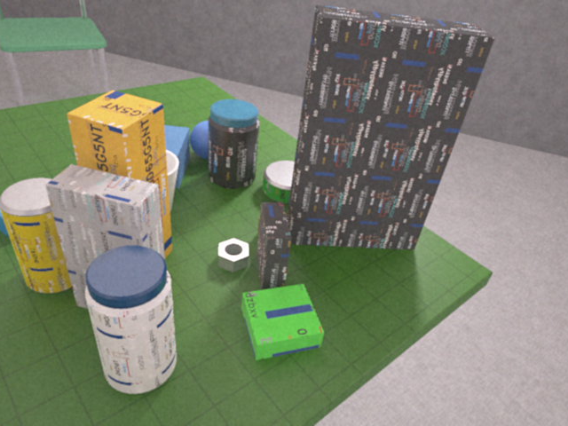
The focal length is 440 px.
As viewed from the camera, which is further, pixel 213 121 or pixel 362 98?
pixel 213 121

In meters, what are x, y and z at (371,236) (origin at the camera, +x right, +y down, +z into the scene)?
(0.126, 0.034, 0.636)

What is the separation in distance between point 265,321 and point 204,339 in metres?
0.072

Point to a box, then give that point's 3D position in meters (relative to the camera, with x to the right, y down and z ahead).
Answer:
(280, 321), at (-0.003, 0.121, 0.492)

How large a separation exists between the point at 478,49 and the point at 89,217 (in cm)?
43.9

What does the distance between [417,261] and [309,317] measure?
0.220 meters

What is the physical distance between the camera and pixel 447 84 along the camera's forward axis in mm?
499

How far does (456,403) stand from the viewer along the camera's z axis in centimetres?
132.8

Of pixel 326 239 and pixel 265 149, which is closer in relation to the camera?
pixel 326 239

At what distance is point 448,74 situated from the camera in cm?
49.1

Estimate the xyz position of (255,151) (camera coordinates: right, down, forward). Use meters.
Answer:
(-0.046, -0.098, 0.709)

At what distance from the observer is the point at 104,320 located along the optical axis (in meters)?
0.371

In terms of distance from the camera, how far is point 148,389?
1.430ft

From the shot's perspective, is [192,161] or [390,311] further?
[192,161]

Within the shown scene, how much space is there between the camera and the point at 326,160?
1.818ft

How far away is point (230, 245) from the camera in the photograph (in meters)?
0.598

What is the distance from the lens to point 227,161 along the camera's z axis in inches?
27.28

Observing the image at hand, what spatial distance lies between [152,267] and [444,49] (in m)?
0.375

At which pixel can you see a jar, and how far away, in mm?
[132, 317], 368 mm
